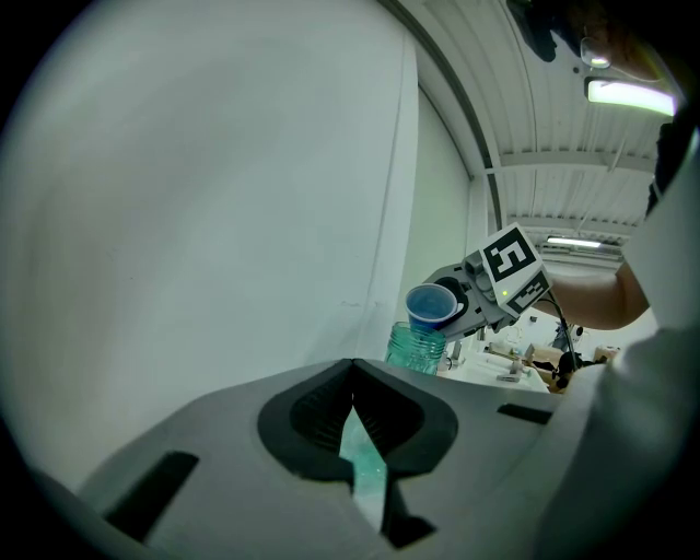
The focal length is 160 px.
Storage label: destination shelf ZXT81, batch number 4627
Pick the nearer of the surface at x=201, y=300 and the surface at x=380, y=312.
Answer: the surface at x=201, y=300
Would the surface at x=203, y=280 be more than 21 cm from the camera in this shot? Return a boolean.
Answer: false
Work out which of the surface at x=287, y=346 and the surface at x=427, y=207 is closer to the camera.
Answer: the surface at x=287, y=346
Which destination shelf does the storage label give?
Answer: ZXT81
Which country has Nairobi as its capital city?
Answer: Kenya
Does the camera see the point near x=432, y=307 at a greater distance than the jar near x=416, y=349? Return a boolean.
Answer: true
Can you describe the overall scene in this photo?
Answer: A fisheye view looks past a grey and black gripper in a white-walled room with a ribbed white ceiling and bright lights. To the right, a person's arm reaches in beside another grey gripper with black-and-white square markers, which holds a blue cup-like object by a greenish clear jar. A cluttered white surface is visible in the background.
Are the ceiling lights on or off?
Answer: On
